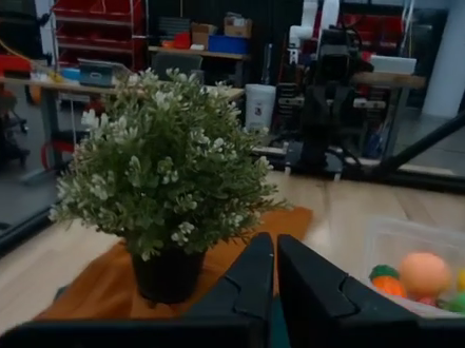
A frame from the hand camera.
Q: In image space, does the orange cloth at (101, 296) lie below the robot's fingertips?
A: Yes.
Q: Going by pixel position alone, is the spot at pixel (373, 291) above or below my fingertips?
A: The spot at pixel (373, 291) appears below the fingertips in the picture.
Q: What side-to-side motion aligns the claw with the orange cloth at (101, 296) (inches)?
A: Roughly 6.1 inches left for the orange cloth at (101, 296).
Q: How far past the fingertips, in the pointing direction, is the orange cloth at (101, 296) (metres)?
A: 0.193 metres in the pointing direction.
